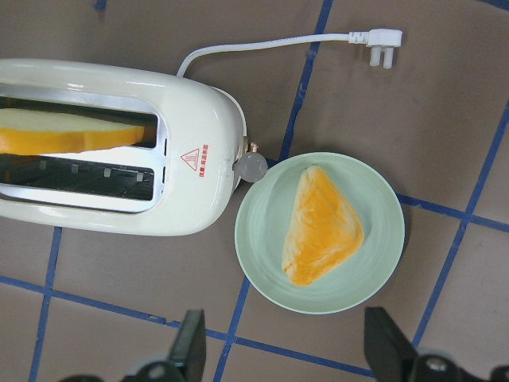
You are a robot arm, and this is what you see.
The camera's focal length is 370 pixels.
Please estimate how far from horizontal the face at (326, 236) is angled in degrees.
6°
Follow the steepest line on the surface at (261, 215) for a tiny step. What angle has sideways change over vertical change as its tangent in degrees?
75°
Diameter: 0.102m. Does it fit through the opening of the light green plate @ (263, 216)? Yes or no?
Yes
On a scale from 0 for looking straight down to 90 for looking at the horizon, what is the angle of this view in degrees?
11°
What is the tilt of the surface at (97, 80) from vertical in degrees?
83°
